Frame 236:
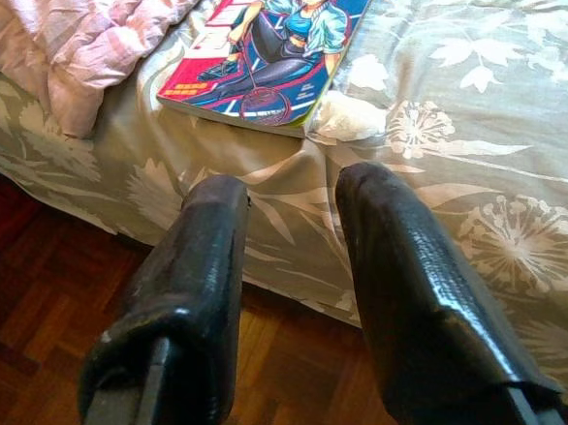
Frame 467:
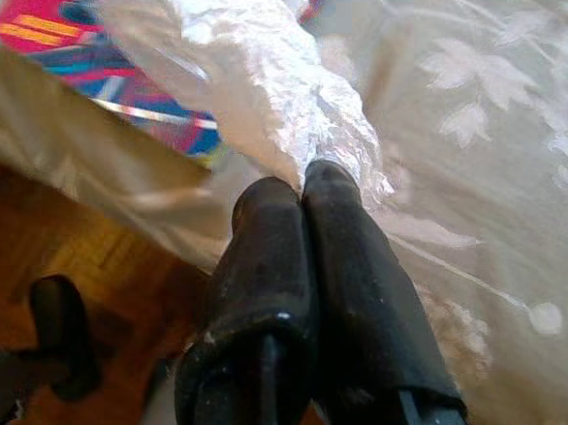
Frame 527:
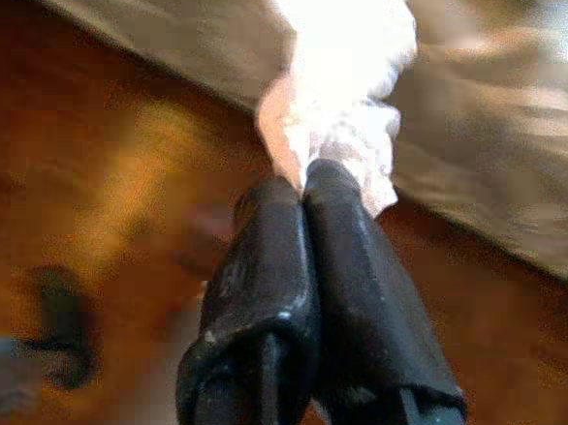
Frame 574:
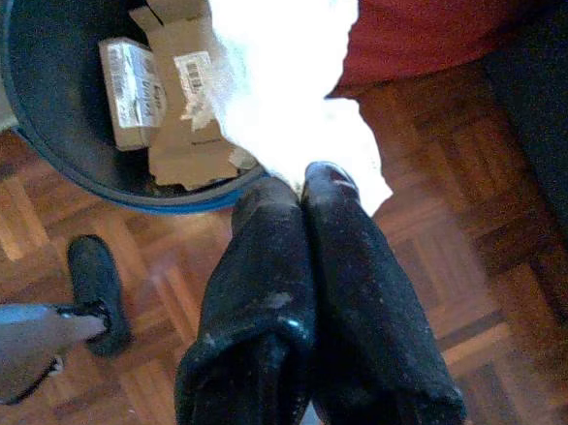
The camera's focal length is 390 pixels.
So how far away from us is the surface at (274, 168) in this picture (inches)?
3.8
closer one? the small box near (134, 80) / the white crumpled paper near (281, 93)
white crumpled paper
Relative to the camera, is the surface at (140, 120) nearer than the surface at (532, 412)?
Yes.
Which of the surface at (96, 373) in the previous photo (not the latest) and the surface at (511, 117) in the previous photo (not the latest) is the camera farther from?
surface at (96, 373) in the previous photo (not the latest)
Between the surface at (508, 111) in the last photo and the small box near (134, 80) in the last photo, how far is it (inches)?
21.3
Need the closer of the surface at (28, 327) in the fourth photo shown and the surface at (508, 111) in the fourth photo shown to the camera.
surface at (28, 327) in the fourth photo shown
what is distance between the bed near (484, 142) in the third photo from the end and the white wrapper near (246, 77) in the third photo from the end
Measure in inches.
8.0
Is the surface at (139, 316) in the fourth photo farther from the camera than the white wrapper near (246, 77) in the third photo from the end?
Yes.
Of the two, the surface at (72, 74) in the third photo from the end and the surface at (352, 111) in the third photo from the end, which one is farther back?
surface at (72, 74) in the third photo from the end
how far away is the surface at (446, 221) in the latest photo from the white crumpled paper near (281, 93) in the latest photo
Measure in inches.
23.0
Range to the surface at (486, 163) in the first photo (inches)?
11.8
